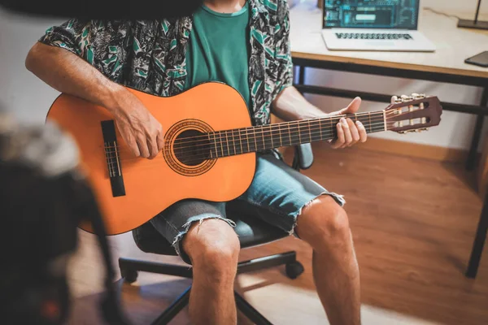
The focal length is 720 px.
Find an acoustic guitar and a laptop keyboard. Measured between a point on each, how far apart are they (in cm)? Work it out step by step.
Acoustic guitar: at (200, 147), depth ≈ 178.7 cm
Laptop keyboard: at (372, 36), depth ≈ 226.3 cm
Offset in the image plane ≈ 62.8 cm
Depth offset = 226.3 − 178.7 = 47.6 cm
Total distance = √(offset in the image plane² + depth offset²) = √(62.8² + 47.6²) = 78.8 cm
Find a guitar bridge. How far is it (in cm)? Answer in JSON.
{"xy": [112, 158], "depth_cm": 173.7}
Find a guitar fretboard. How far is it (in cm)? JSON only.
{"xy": [285, 133], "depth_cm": 183.4}
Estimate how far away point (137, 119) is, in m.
1.702
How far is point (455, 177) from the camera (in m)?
2.870
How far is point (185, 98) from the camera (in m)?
1.784
